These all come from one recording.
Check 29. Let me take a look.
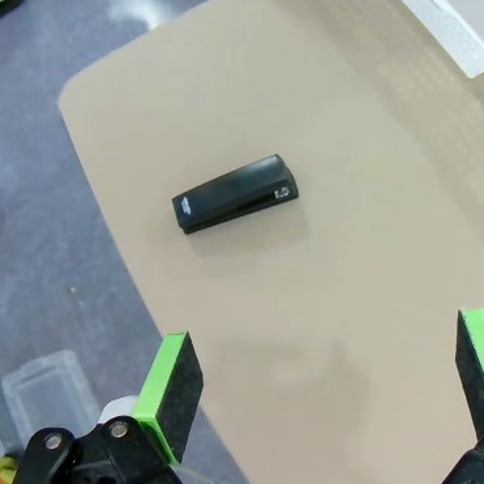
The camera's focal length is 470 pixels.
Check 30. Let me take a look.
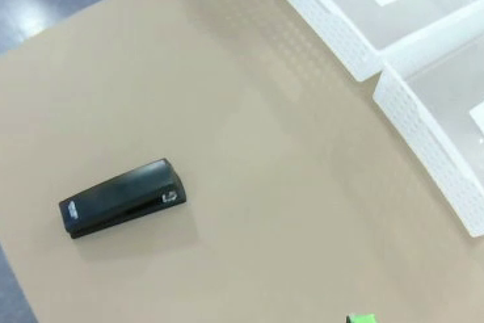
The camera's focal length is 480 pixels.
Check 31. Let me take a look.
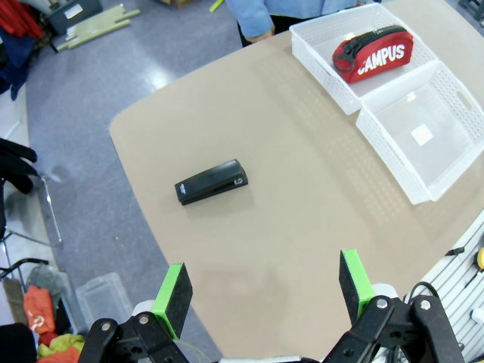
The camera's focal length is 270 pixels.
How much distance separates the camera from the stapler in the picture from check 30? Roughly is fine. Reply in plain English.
43 cm or so.
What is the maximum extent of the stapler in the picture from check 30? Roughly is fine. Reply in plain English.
It's 11 cm long.
